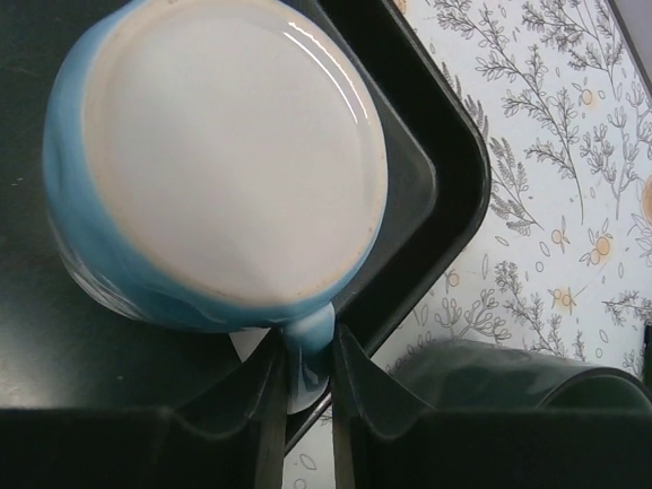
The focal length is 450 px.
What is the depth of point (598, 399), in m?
0.173
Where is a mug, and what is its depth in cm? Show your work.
Position in the image: (215, 153)
Endpoints: (46, 126), (375, 237)
Apparent size = sqrt((375 - 46)**2 + (237 - 126)**2) = 347 px
Physical size ~ 7.6 cm
Depth = focal length * physical size / apparent size = 450 * 7.6 / 347 = 9.9 cm
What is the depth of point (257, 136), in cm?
10.0
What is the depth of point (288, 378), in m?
0.125
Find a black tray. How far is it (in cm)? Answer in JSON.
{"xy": [34, 345], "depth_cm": 16.5}
